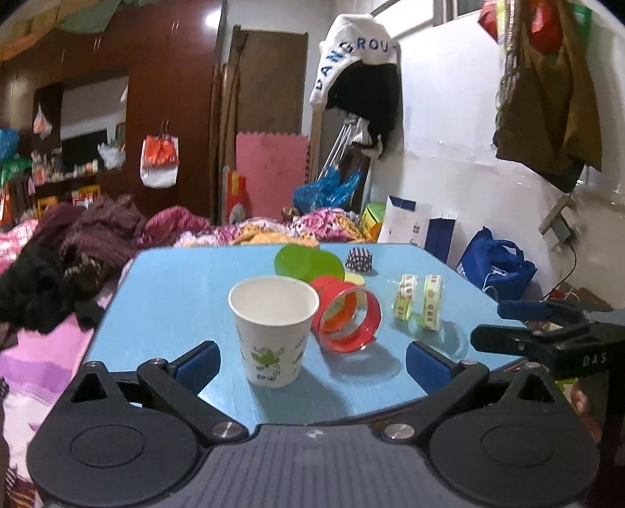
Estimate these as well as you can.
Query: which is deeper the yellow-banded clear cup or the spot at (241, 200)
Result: not in this picture
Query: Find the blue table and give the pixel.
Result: (176, 289)
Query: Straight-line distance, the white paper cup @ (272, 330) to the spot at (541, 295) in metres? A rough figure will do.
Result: 0.8 m
